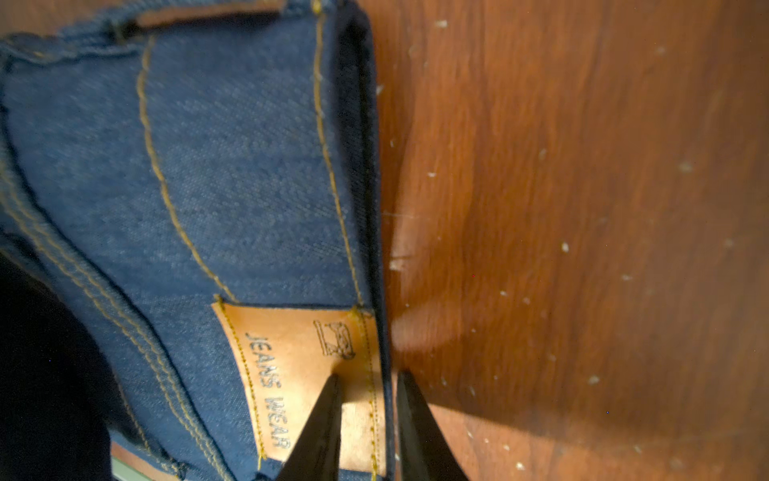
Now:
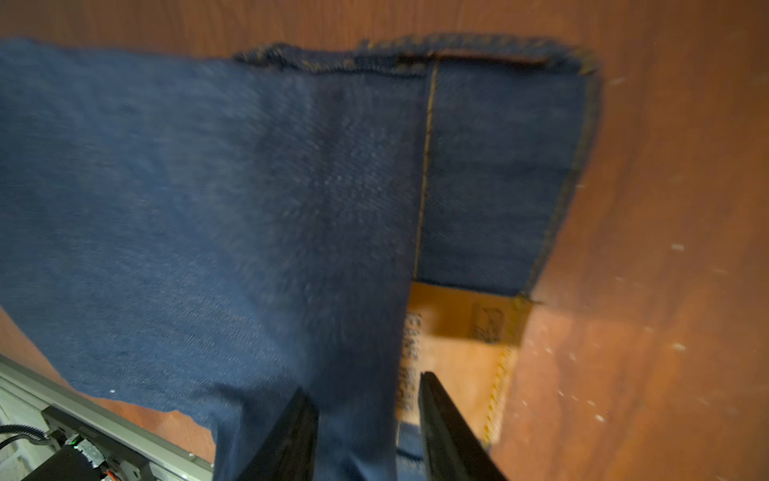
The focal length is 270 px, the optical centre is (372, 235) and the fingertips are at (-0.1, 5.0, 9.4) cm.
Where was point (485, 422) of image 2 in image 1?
[372, 471]
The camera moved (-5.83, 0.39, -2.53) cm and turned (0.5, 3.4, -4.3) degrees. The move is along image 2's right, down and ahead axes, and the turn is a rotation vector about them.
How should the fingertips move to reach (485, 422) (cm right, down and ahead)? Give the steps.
Same point in image 1: (372, 471)
Lens distortion: small
Without the rotation = (372, 471) rotated by (-0.5, -3.4, 4.3) degrees = (338, 475)
Shift in x = 338 - 485 = -147 px
Pixels from centre = 338 - 372 = -34 px
Depth = (focal length * move right - pixels from centre * move ahead) / shift = (270 * (-5.83) - (-34) * (-2.53)) / (-147) = (-1574.1 - 86.02) / (-147) = -1660.12 / (-147) = 11.3 cm
Right of the camera: about 4.8 cm
Down from the camera: about 7.4 cm
From the fingertips = (right, down, depth) - fingertips = (4.8, 7.4, 11.3) - (-0.1, 5.0, 9.4) = (4.9, 2.4, 1.9) cm
Between the fingers? no
